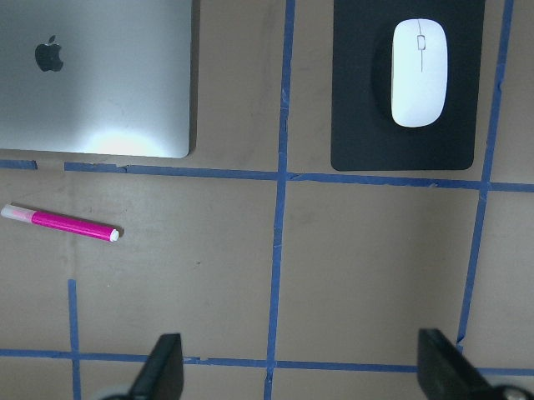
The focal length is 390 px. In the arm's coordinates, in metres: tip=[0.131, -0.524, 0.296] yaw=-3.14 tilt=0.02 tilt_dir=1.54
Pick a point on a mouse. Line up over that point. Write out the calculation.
Mouse: pixel (420, 60)
Where the gripper would land: (280, 220)
Gap right in the image ~ 0.148 m
Gap up in the image ~ 0.174 m
Image right, in the arm's axes = (cos(yaw), sin(yaw)) = (cos(-3.14), sin(-3.14)) = (-1.000, -0.002)
Image up, in the arm's axes = (-sin(yaw), cos(yaw)) = (0.002, -1.000)
Move = gap right * image right + gap up * image up = 0.148 * (-1.000, -0.002) + 0.174 * (0.002, -1.000) = (-0.148, -0.174) m
New position = tip + move = (0.131, -0.524) + (-0.148, -0.174) = (-0.017, -0.698) m
Distance to move = sqrt((-0.148)**2 + (-0.174)**2) = 0.228 m
Lined up to begin with (within 0.02 m)? 0.228 >= 0.02, so no
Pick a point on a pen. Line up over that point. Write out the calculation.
Pen: pixel (103, 232)
Where the gripper would land: (280, 220)
Gap right in the image ~ -0.206 m
Gap up in the image ~ -0.011 m
Image right, in the arm's axes = (cos(yaw), sin(yaw)) = (cos(-3.14), sin(-3.14)) = (-1.000, -0.002)
Image up, in the arm's axes = (-sin(yaw), cos(yaw)) = (0.002, -1.000)
Move = gap right * image right + gap up * image up = -0.206 * (-1.000, -0.002) + (-0.011) * (0.002, -1.000) = (0.206, 0.011) m
New position = tip + move = (0.131, -0.524) + (0.206, 0.011) = (0.337, -0.513) m
Distance to move = sqrt(0.206**2 + 0.011**2) = 0.206 m
Lined up to begin with (within 0.02 m)? 0.206 >= 0.02, so no
